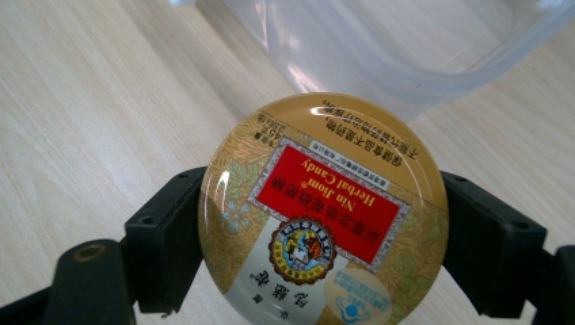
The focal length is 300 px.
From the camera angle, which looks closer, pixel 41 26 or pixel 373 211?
pixel 373 211

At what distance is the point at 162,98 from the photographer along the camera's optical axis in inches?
7.91

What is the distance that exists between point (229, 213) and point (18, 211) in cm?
18.7

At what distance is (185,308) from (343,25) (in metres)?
0.220

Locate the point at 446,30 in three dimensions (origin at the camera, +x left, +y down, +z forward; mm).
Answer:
(-120, -99, 220)

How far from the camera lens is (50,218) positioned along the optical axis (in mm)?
184

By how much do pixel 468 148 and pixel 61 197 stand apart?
10.72 inches

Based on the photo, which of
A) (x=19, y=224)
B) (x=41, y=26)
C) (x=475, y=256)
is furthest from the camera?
(x=41, y=26)

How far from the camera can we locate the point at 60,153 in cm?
19.1

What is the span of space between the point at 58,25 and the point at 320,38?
0.611 feet

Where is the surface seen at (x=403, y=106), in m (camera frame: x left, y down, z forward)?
(-0.082, -0.039, 0.207)

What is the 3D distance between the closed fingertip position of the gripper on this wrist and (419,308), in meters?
0.134

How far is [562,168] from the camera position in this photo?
20.4cm

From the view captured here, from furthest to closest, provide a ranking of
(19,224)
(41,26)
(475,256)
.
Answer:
(41,26), (19,224), (475,256)

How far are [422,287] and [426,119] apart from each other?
0.515 feet

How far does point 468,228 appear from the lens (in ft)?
0.247

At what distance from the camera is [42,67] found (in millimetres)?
201

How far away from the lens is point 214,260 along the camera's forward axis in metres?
0.079

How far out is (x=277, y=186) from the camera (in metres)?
0.078

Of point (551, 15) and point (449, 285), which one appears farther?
point (551, 15)

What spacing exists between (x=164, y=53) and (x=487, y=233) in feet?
0.701

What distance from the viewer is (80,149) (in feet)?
0.631

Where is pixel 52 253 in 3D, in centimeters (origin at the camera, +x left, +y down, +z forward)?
(14.5, 5.7, 18.0)

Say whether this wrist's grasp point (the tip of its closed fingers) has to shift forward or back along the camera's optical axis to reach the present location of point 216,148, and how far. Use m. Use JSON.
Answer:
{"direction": "forward", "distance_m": 0.084}

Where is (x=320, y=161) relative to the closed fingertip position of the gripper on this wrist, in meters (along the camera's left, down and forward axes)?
(0.000, -0.007, -0.034)

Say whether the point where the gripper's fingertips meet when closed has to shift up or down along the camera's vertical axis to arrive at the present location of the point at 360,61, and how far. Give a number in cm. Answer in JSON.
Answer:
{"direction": "up", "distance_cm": 7.9}
